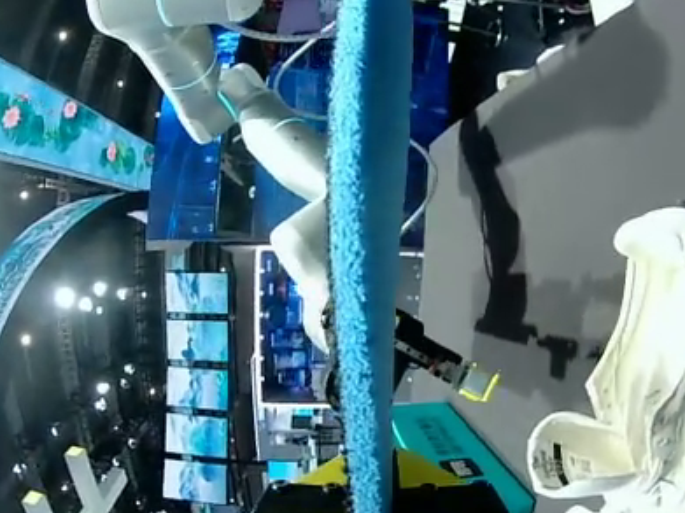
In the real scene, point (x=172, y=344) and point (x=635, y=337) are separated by 264.7 inches, point to point.
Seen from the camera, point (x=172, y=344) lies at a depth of 233.4 inches.
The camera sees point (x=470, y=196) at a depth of 26.9 inches.
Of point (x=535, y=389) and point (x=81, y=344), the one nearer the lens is point (x=535, y=389).
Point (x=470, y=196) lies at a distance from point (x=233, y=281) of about 228.7 inches.
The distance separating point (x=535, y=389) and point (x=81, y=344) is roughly 233.2 inches.
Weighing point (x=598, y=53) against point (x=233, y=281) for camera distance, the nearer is point (x=598, y=53).
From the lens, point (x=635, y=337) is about 7.6 inches away.
